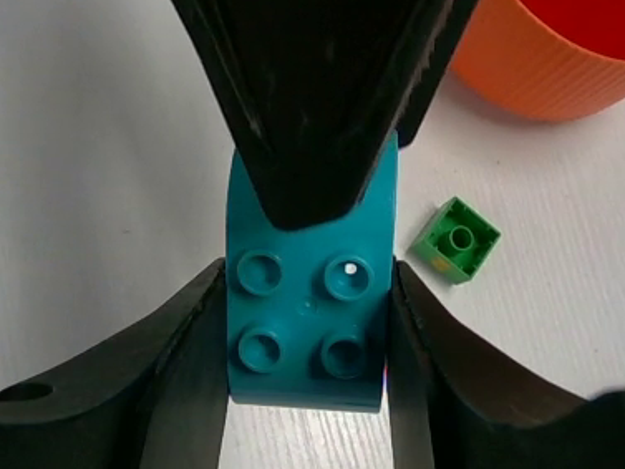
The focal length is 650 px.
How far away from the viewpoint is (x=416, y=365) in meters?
0.092

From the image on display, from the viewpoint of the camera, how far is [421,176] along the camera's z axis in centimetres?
35.8

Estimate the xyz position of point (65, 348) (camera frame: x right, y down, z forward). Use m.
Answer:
(-0.113, 0.052, 0.304)

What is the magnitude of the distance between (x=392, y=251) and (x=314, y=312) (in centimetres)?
1.9

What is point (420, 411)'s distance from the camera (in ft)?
0.289

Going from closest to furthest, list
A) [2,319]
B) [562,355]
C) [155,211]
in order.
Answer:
[2,319]
[155,211]
[562,355]

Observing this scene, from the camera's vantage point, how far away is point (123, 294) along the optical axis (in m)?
0.314

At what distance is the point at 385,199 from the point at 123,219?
0.227 metres

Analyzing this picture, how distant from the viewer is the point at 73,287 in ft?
1.019

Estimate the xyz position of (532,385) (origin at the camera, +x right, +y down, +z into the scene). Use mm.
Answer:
(27, 19, 80)

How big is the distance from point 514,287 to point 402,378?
0.264 m

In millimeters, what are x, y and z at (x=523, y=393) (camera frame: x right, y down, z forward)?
(25, 19, 76)

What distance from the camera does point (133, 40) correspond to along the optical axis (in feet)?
1.123

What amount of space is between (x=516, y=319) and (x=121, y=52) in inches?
10.01

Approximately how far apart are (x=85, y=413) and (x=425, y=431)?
0.135 ft

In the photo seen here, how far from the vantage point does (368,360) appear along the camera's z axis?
0.411ft

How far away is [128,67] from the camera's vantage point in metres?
0.339

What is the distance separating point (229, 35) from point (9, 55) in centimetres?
28.7

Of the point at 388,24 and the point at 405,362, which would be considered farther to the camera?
the point at 405,362

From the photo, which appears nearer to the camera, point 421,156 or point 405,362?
point 405,362

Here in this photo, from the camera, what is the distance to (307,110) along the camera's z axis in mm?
89

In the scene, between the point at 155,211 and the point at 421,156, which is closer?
the point at 155,211

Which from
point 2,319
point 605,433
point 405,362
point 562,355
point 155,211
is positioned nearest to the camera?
point 605,433
